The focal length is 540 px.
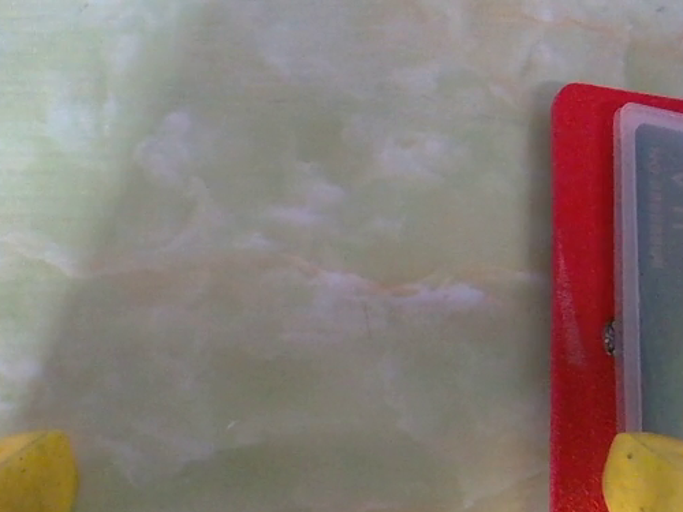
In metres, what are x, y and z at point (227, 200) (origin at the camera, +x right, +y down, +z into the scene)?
(-0.023, -0.011, 0.108)

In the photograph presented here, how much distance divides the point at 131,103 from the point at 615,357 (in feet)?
0.36

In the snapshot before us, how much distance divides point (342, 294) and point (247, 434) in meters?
0.03

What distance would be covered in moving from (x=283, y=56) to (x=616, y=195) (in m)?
0.08

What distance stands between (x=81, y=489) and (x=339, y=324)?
5.5 cm

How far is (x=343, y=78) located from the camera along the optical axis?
4.58 inches

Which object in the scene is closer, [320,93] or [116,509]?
[116,509]

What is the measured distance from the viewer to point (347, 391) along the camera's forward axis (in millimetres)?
104

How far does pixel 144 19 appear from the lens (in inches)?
4.45

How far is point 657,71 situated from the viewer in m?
0.13

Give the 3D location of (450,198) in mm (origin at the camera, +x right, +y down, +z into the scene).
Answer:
(23, -12, 114)

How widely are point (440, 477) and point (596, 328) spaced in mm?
42

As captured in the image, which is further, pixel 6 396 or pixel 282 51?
pixel 282 51

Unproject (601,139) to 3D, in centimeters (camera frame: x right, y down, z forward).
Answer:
(5.5, -2.5, 11.5)

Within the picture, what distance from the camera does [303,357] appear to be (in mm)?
104

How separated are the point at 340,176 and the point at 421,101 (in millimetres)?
25

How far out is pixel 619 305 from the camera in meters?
0.11

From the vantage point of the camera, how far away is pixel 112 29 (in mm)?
112

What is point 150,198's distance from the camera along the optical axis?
10.6 cm

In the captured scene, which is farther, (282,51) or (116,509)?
(282,51)

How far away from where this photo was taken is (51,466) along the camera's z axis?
0.09 meters
